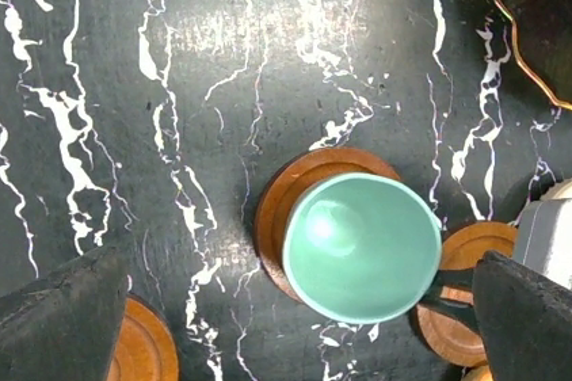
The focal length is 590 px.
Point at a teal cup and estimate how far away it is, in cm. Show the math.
Location: (362, 229)
Opposite edges: (287, 230), (437, 268)
Size in the image = √((437 - 287)² + (268 - 230)²) = 155 px
True size ≈ 9.3 cm
Distance from the camera = focal length · true size / size in the image = 590 · 9.3 / 155 = 35.4 cm
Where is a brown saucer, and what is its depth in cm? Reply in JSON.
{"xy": [327, 162], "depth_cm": 38.3}
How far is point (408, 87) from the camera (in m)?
0.41
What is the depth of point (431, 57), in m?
0.41
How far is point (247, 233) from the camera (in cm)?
38.5
